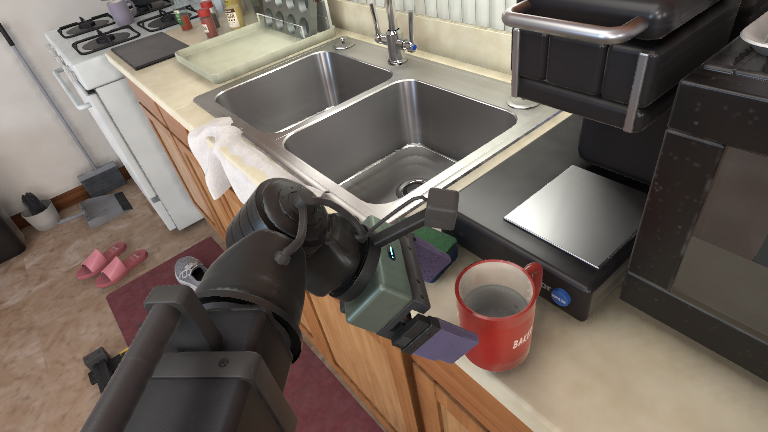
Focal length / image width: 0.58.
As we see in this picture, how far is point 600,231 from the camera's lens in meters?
0.530

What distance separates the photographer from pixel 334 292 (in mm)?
392

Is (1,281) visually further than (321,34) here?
Yes

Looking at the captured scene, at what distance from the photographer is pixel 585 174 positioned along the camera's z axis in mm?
614

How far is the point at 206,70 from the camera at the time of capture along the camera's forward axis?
4.439 ft

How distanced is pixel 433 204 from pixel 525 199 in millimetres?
302

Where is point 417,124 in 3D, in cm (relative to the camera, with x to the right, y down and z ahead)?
(8.5, -23.2, 114.9)

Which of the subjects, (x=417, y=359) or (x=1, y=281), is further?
(x=1, y=281)

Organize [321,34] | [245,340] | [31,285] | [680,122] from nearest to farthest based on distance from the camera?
[245,340] → [680,122] → [321,34] → [31,285]

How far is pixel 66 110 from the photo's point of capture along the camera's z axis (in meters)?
2.383

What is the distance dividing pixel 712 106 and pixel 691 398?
279 mm

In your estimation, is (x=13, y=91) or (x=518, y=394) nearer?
(x=518, y=394)

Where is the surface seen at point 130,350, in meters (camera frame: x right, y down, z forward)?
(-0.112, 0.060, 0.200)

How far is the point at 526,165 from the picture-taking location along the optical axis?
0.659m

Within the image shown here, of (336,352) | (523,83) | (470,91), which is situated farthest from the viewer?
(336,352)

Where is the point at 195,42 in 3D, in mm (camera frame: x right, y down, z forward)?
(-670, -616, 1609)

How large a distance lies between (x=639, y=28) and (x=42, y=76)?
2.758 meters

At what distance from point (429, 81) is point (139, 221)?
1.926m

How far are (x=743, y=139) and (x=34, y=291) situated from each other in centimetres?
256.3

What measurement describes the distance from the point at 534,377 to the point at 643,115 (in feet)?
0.911

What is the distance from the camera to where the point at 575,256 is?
508mm

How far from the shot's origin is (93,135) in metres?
2.511

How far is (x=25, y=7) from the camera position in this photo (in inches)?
83.15
